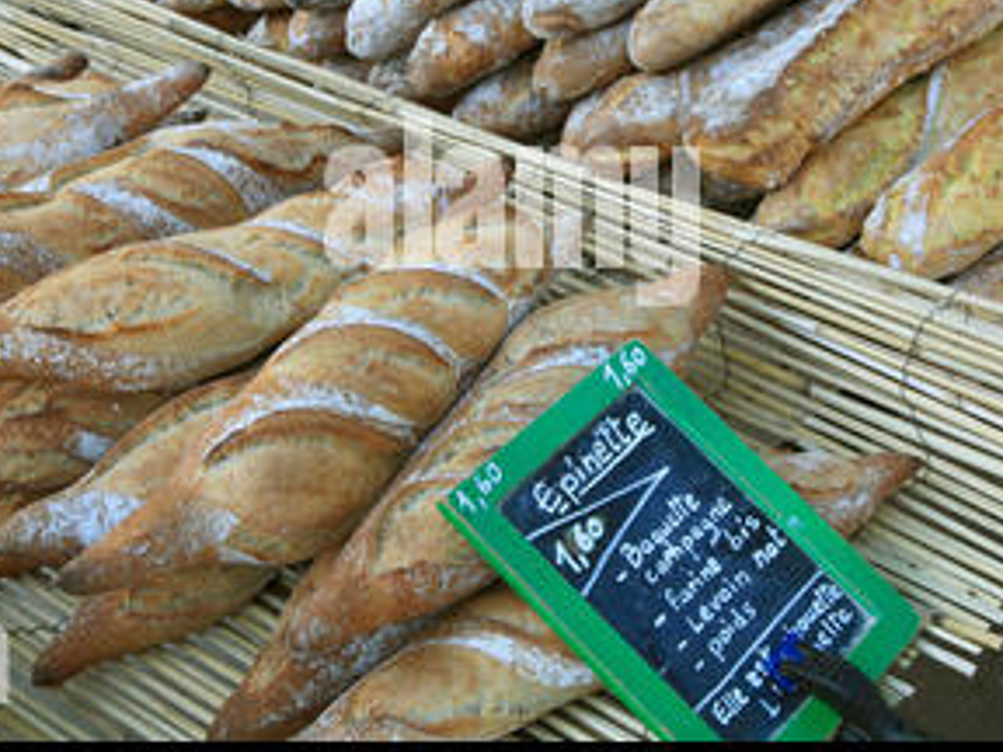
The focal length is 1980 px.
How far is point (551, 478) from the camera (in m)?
1.203
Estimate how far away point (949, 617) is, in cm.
126.8
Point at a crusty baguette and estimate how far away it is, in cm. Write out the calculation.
Position in the image: (527, 659)
Endpoints: (297, 736), (910, 457)
Span in pixels = √((910 - 297)² + (736 - 457)²) = 674 px
Actual span ≈ 41.1 cm
Distance from the camera = focal length · actual span / span in pixels = 1980 · 41.1 / 674 = 120.7 cm
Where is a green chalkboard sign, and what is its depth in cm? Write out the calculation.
Position in the image: (677, 558)
Endpoints: (517, 440), (875, 677)
Span in pixels = √((875 - 517)² + (677 - 440)²) = 429 px
Actual span ≈ 26.1 cm
Distance from the camera = focal length · actual span / span in pixels = 1980 · 26.1 / 429 = 120.5 cm
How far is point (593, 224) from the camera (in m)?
1.517
